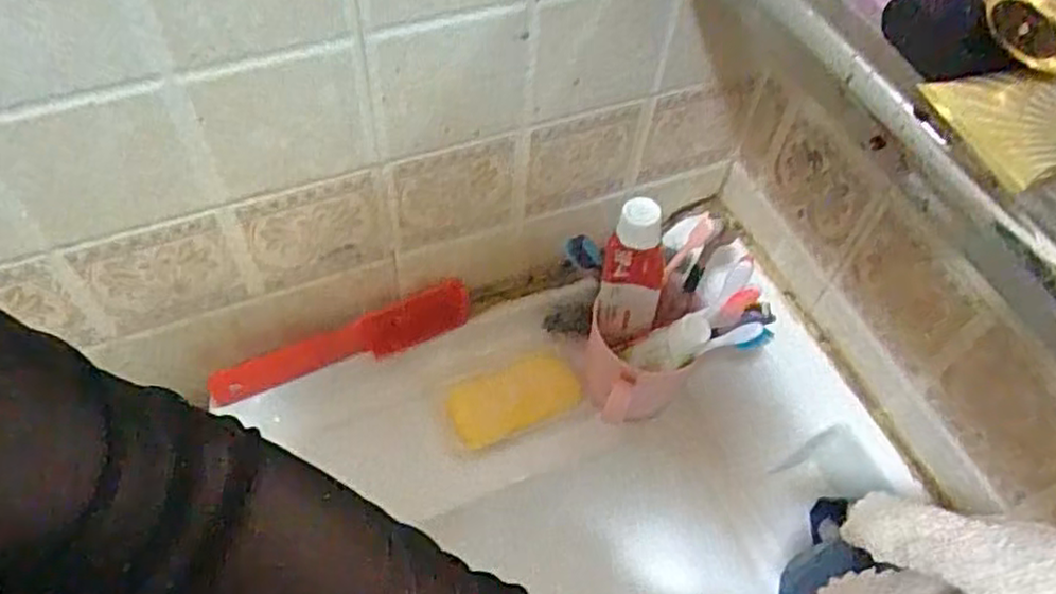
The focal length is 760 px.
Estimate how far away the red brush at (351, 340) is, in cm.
61.1
